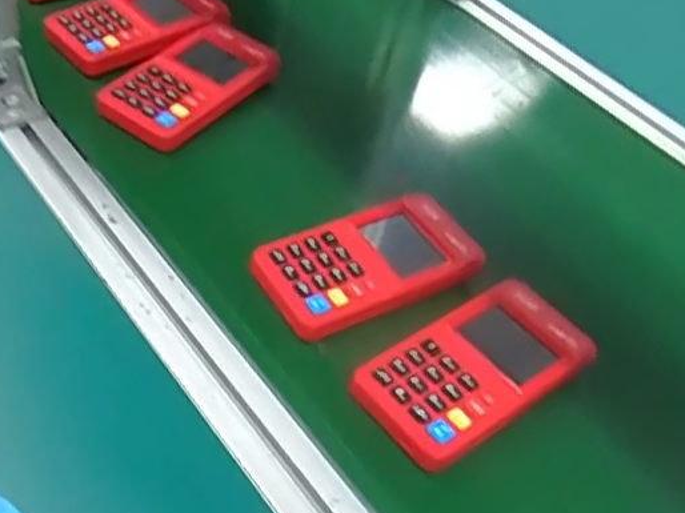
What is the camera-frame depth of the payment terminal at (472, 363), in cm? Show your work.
Opposite edges: (384, 431), (555, 310)
Actual span parallel to the image plane ≈ 12.0 cm
Span in pixels = √((555 - 384)² + (431 - 310)²) = 209 px
Focal length ≈ 820 px
Distance from the camera = focal length × actual span / span in pixels = 820 × 12.0 / 209 = 47.1 cm
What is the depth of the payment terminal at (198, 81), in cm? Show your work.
Opposite edges: (124, 131), (260, 42)
Actual span parallel to the image plane ≈ 12.3 cm
Span in pixels = √((260 - 124)² + (131 - 42)²) = 163 px
Distance from the camera = focal length × actual span / span in pixels = 820 × 12.3 / 163 = 61.9 cm
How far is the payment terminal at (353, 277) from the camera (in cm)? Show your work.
Opposite edges: (271, 301), (461, 227)
Actual span parallel to the image plane ≈ 12.8 cm
Span in pixels = √((461 - 271)² + (301 - 227)²) = 204 px
Distance from the camera = focal length × actual span / span in pixels = 820 × 12.8 / 204 = 51.5 cm
